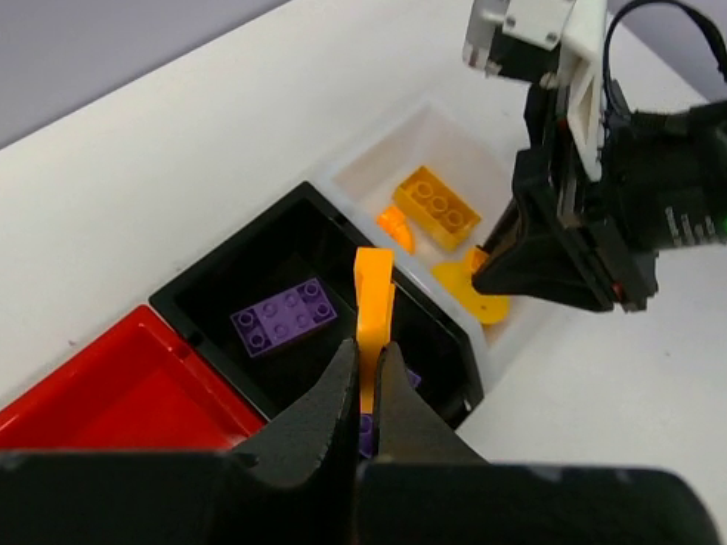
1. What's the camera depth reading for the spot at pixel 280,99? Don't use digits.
nineteen inches
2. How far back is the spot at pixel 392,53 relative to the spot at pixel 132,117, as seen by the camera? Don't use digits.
three inches
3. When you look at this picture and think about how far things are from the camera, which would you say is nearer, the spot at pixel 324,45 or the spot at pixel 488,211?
the spot at pixel 488,211
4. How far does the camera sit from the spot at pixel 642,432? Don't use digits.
seventeen inches
